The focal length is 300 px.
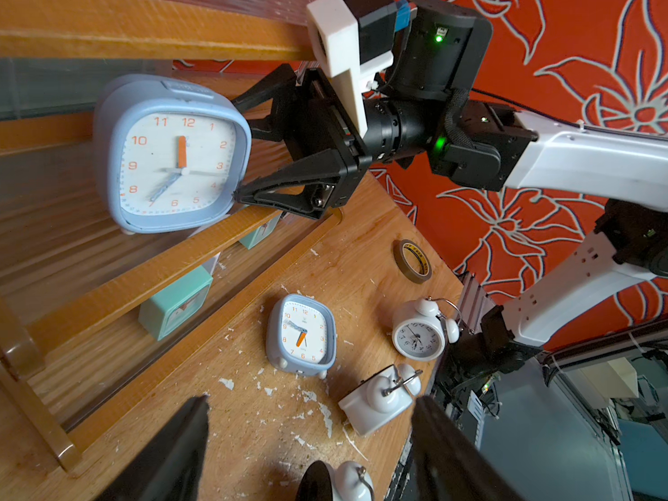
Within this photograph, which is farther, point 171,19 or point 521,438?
point 521,438

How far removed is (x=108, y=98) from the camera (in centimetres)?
15.5

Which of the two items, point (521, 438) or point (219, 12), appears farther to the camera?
point (521, 438)

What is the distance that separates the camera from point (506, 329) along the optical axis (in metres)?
0.54

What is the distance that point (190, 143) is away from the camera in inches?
7.32

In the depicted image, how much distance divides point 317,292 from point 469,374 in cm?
33.4

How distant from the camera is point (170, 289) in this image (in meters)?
0.27

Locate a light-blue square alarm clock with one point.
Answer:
(173, 154)

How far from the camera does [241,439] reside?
12.63 inches

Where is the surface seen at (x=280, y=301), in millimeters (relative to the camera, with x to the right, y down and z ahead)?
(-74, 64, 406)

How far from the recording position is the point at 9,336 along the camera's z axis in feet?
0.41

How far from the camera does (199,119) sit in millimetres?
180

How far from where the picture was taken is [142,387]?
0.879ft

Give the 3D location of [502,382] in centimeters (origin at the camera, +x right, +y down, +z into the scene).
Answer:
(35.5, 26.3, 69.2)

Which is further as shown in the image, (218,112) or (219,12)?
(218,112)

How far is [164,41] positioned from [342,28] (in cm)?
10.9

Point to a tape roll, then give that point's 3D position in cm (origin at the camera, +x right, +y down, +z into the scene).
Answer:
(413, 261), at (18.0, 2.2, 71.9)

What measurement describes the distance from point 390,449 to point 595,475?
608 mm

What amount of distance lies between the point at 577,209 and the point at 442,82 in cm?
65.3
